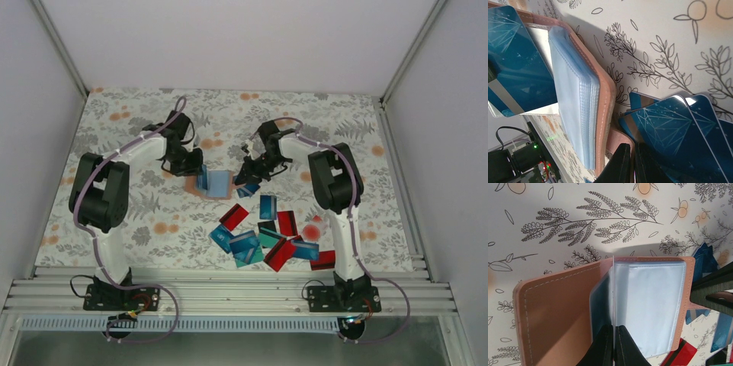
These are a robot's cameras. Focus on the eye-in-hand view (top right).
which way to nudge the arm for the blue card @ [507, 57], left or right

Left.

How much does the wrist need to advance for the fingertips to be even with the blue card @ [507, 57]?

~4.2 cm.

